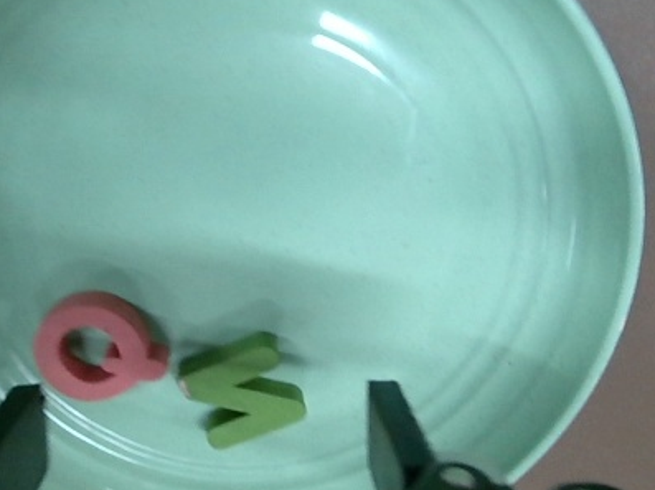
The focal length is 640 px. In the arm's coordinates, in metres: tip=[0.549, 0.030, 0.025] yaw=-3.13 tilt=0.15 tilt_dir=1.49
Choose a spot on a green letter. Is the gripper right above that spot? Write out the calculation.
Green letter: pixel (245, 390)
Going straight down, the gripper lands at: (211, 353)
Offset right in the picture ~ 0.010 m
Offset up in the picture ~ -0.011 m
Picture right, in the arm's axes = (cos(yaw), sin(yaw)) = (cos(-3.13), sin(-3.13)) = (-1.000, -0.012)
Picture up, in the arm's axes = (-sin(yaw), cos(yaw)) = (0.012, -1.000)
Move = offset right * picture right + offset up * picture up = 0.010 * (-1.000, -0.012) + (-0.011) * (0.012, -1.000) = (-0.010, 0.011) m
Target = tip + move = (0.549, 0.030) + (-0.010, 0.011) = (0.539, 0.041) m
Distance to move = sqrt((-0.010)**2 + 0.011**2) = 0.015 m
Lined up (within 0.02 m)? 0.015 < 0.02, so yes
